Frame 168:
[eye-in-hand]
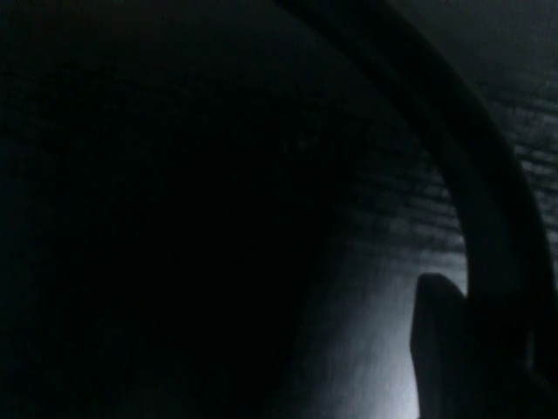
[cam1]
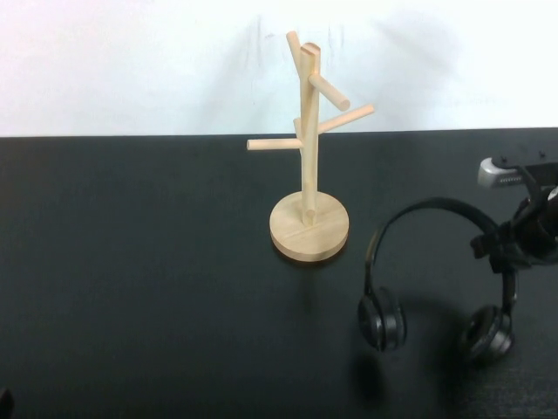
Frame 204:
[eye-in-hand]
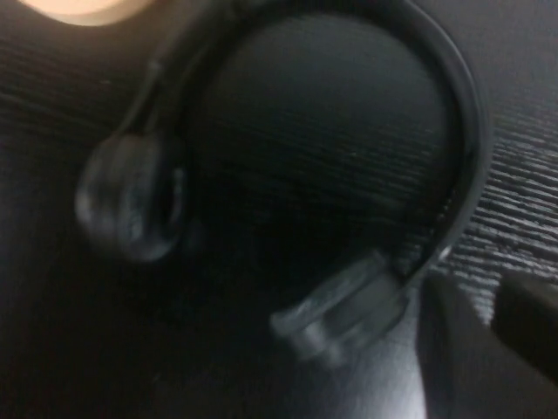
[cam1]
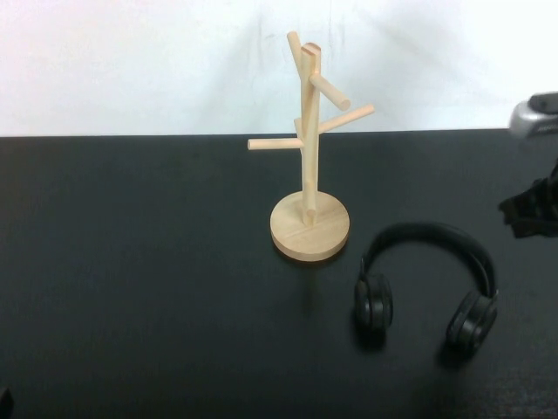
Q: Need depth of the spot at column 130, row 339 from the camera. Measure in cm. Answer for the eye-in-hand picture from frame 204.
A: I'd say 31.4 cm.
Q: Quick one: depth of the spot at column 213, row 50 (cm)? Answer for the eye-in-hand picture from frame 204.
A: Roughly 31.5 cm.
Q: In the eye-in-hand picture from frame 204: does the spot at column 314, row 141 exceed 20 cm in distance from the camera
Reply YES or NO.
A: YES
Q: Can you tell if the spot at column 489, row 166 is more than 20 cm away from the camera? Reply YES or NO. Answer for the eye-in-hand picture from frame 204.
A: YES
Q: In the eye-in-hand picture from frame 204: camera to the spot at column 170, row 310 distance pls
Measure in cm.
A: I'd estimate 31.2 cm.
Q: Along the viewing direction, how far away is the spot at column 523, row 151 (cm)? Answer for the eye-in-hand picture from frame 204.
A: 29.8 cm, roughly.
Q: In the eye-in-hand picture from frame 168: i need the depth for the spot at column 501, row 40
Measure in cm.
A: Approximately 19.2 cm.
